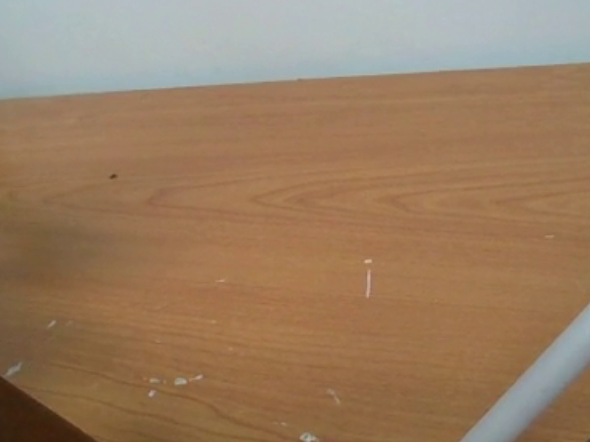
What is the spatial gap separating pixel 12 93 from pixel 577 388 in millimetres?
745

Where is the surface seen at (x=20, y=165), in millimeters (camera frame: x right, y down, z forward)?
(-271, -54, 603)

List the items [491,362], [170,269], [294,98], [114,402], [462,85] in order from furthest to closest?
[294,98]
[462,85]
[170,269]
[114,402]
[491,362]

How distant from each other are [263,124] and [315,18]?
115mm

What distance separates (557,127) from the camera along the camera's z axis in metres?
0.452

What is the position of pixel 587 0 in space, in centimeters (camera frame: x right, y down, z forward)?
(22.6, -17.0, 50.1)

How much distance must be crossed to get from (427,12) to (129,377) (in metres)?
0.394

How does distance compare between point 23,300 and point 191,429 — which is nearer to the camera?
point 191,429

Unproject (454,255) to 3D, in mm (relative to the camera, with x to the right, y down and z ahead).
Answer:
(91, 20, 366)

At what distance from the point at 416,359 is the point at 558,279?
0.295 ft

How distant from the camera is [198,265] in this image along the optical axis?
1.345 ft

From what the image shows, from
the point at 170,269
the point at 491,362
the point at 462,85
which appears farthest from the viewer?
the point at 462,85

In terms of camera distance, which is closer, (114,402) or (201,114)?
(114,402)

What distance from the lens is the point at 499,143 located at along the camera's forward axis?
450 mm

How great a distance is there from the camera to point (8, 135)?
2.206 feet

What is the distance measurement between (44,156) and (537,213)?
0.457 meters

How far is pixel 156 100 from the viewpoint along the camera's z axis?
2.158ft

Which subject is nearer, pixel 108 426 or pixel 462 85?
pixel 108 426

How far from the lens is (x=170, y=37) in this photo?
65.3 centimetres

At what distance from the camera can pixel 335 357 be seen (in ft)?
1.056

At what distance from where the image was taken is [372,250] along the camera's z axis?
0.385 meters

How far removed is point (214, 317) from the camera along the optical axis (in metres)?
0.366

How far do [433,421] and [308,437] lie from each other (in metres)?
0.057
